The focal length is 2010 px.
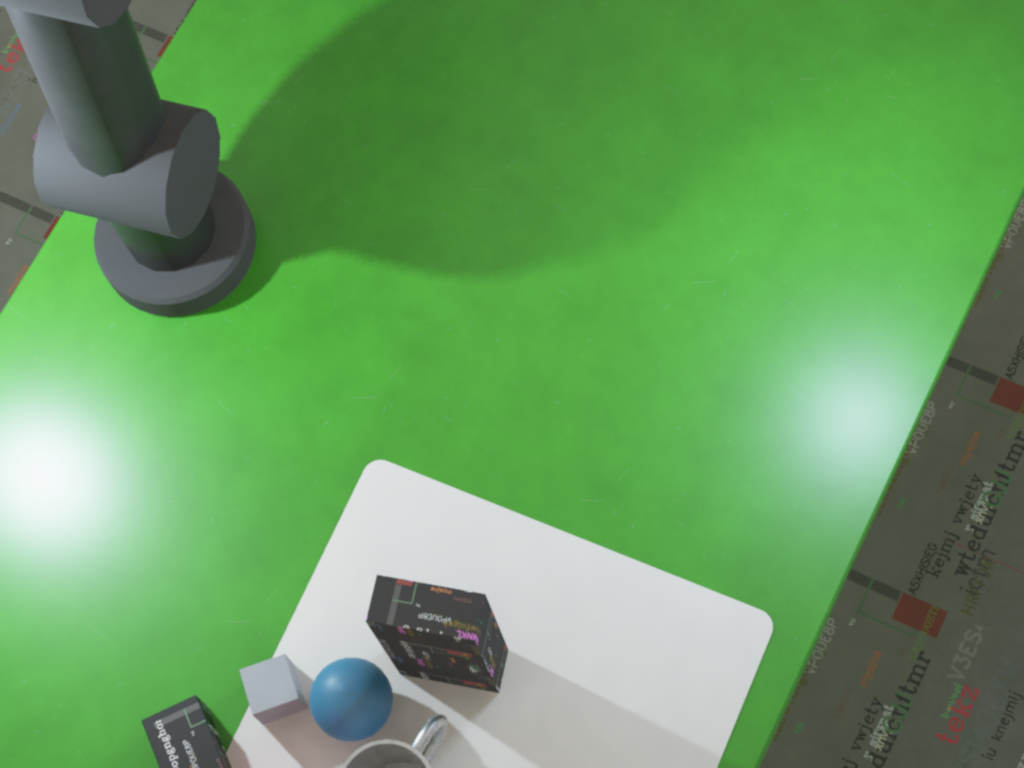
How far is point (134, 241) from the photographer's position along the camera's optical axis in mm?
1701

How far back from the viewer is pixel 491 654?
5.086 feet

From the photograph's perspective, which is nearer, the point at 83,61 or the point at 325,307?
the point at 83,61

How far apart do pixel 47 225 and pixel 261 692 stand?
1.357 metres

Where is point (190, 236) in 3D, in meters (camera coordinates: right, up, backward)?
(-0.276, 0.126, -1.719)

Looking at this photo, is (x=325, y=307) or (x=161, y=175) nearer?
(x=161, y=175)

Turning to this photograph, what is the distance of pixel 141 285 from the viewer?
5.746ft

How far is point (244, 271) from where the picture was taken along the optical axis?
1774 millimetres

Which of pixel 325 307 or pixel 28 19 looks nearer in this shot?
pixel 28 19

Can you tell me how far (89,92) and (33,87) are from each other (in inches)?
56.95

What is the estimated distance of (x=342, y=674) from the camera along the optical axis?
1576mm

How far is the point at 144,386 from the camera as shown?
5.756 feet

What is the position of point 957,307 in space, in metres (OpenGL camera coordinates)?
(0.379, 0.065, -1.706)

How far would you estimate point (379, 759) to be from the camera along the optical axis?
1.581 meters

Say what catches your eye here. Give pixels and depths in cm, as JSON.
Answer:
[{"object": "box", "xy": [438, 633], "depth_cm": 146.8}, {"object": "mug", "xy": [401, 751], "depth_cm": 156.0}]

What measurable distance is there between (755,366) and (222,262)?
471mm

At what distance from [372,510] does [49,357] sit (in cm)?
33.0

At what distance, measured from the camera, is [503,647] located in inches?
63.20
